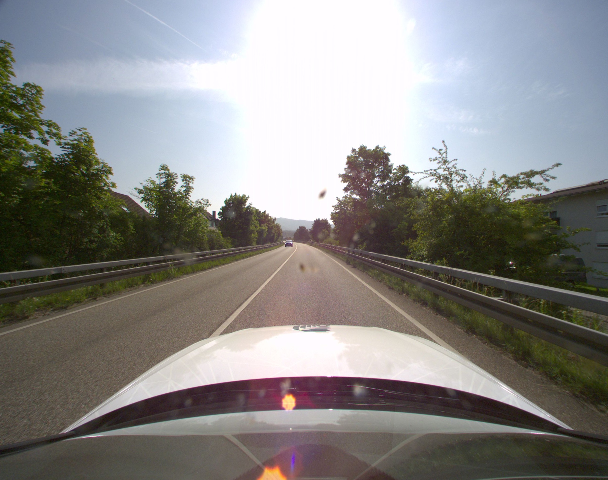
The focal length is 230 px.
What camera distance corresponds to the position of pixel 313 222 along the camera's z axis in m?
68.7

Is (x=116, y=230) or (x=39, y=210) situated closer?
(x=39, y=210)

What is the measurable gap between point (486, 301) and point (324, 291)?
4352mm

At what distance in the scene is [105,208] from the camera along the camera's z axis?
8.82 metres

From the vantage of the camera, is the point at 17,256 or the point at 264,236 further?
the point at 264,236

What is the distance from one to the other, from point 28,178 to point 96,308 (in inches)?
138

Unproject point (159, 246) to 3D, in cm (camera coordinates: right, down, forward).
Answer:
(-750, 37, 1144)

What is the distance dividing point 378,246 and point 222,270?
30.3ft

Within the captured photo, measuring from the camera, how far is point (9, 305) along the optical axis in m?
4.42

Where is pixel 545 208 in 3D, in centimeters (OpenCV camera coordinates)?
(670, -84, 645)

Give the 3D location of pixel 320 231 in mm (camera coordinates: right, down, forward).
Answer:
(3583, -2009, 65248)

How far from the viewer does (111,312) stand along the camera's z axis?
538 centimetres

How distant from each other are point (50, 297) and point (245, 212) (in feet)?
79.7

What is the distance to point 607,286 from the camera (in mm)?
19455

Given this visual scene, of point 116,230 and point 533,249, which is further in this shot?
point 116,230

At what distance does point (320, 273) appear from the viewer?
11.1 meters

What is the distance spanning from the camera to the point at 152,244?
11222 millimetres

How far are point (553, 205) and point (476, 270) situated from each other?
2.80m

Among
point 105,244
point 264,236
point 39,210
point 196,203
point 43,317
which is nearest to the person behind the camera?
point 43,317

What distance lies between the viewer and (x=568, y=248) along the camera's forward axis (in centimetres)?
549

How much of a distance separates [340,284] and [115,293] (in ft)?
23.3

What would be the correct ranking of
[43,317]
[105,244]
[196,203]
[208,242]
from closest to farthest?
[43,317]
[105,244]
[196,203]
[208,242]

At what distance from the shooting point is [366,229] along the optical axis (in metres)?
14.5
